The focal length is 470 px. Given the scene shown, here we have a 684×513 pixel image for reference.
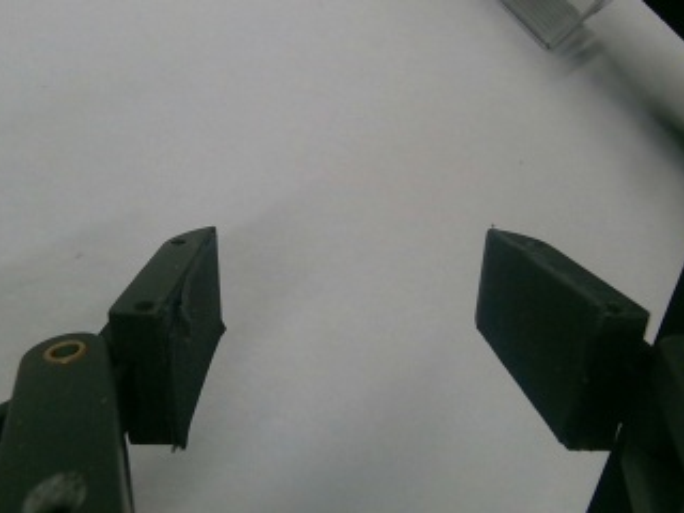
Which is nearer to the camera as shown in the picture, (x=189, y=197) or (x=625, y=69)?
(x=189, y=197)

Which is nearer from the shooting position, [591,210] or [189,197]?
[189,197]

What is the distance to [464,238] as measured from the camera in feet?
0.73

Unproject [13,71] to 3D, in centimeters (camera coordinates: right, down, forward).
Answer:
(-11.5, -6.5, 15.2)

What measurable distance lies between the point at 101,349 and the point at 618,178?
336mm

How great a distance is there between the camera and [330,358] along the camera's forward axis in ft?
0.54

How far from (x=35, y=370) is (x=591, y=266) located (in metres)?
0.27

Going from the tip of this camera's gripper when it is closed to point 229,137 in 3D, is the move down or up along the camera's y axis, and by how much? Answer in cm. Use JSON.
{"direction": "up", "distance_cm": 5.0}

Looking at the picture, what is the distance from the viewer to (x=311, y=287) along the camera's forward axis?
17.3cm

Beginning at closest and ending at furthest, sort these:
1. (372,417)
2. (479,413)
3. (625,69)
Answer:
(372,417) → (479,413) → (625,69)

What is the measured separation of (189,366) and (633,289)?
0.27 metres

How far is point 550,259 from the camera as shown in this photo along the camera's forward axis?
90 mm

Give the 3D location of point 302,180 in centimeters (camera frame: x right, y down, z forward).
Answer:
(-1.7, -3.1, 19.2)

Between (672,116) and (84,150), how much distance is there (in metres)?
0.44

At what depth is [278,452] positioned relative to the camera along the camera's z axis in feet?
0.47

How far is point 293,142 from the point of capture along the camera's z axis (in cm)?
19.9

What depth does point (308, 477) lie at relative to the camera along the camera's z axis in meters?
0.14

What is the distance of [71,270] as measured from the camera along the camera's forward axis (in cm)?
13.5

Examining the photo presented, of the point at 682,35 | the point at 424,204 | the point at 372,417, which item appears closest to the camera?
the point at 372,417

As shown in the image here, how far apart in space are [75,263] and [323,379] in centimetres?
8.9

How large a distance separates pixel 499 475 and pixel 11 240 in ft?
0.61

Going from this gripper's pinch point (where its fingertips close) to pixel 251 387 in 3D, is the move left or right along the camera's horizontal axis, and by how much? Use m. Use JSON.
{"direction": "left", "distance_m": 0.030}

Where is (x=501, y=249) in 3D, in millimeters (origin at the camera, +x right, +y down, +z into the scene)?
(33, -2, 100)

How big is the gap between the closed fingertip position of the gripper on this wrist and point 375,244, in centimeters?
8.5

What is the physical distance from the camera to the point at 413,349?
0.18 meters

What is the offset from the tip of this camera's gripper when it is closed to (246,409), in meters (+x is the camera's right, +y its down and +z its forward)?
(-0.030, 0.046, 0.031)

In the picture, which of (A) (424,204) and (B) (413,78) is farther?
(B) (413,78)
